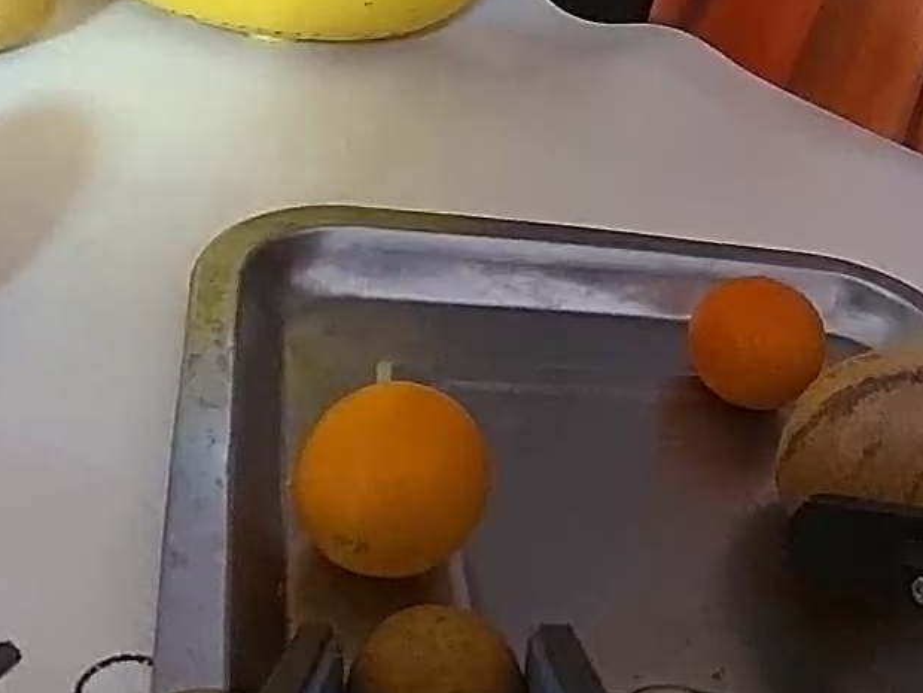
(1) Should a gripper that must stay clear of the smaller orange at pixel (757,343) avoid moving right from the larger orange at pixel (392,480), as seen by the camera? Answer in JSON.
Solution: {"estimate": "yes"}
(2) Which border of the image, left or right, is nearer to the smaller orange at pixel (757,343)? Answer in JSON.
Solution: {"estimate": "right"}
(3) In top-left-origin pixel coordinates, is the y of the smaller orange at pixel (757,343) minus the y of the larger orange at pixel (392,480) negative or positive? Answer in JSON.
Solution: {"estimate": "negative"}
